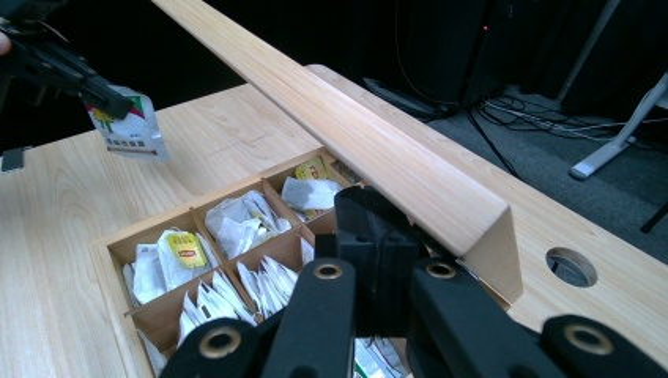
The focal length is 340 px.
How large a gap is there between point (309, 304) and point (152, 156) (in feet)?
1.19

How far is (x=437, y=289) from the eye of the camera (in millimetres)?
65

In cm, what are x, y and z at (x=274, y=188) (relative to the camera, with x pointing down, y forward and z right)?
(-0.2, 33.5, -5.6)

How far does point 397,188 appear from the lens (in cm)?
8.1

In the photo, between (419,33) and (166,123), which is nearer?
(166,123)

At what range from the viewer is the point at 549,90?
77.69 inches

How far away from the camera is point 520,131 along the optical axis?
1.73 m

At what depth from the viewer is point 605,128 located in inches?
69.46

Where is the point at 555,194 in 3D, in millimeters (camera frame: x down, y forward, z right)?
(18, 1409, 924)

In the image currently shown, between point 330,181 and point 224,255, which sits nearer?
point 224,255

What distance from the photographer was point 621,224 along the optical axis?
1.30 metres

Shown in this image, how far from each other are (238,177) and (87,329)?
21.7cm

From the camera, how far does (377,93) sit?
1805 millimetres

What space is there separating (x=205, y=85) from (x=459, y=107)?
1.24m

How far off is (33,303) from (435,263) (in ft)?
1.24

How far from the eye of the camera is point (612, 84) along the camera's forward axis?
1722 mm

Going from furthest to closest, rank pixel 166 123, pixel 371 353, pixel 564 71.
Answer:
pixel 564 71
pixel 166 123
pixel 371 353
